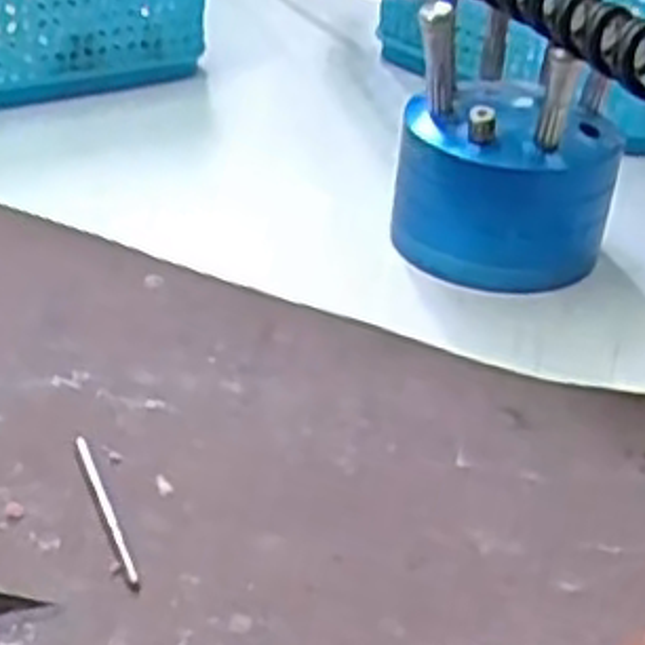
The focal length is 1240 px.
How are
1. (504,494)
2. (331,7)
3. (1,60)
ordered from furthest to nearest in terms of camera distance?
1. (331,7)
2. (1,60)
3. (504,494)

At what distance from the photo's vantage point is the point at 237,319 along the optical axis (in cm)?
30.5

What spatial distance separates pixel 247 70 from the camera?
1.498ft

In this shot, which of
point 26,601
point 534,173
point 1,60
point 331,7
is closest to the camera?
point 26,601

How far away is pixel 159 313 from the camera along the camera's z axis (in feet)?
1.00

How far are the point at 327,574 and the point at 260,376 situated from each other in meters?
0.07

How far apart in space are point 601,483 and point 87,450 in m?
0.11

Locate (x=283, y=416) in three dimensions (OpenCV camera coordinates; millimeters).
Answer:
(-9, 21, 274)

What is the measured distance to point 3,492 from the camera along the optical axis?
0.799ft

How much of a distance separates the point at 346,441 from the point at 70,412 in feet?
0.20

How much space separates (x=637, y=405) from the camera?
27.4 centimetres

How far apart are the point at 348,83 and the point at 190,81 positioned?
0.06 metres

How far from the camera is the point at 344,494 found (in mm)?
252

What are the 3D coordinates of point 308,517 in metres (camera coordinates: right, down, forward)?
(-0.003, 0.039, 0.244)

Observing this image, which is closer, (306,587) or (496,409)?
(306,587)

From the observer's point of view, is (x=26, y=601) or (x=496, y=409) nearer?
(x=26, y=601)

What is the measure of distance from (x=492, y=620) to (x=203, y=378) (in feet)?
0.30

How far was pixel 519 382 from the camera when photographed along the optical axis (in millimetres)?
288

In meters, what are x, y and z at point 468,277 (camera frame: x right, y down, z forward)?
(0.039, -0.012, 0.335)

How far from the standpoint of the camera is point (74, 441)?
257 millimetres

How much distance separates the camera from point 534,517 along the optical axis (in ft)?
0.82

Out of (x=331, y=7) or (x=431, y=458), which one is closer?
(x=431, y=458)

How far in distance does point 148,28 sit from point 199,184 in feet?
0.19
